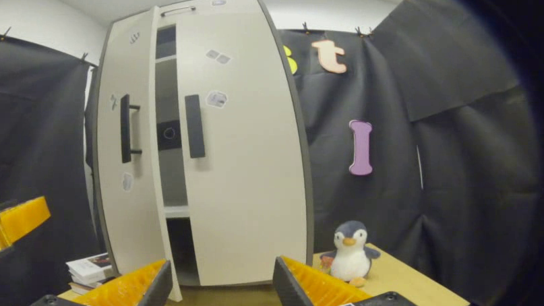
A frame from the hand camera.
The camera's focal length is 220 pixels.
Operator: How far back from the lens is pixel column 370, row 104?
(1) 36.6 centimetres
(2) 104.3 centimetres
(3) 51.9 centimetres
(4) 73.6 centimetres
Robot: 2
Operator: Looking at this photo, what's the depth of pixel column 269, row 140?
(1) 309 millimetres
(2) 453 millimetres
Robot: 2
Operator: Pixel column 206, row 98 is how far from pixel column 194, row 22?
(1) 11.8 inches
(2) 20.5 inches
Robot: 1
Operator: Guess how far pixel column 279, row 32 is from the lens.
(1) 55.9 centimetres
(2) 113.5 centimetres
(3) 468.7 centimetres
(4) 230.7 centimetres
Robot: 2
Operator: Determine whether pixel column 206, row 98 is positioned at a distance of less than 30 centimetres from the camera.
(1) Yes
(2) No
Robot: 2
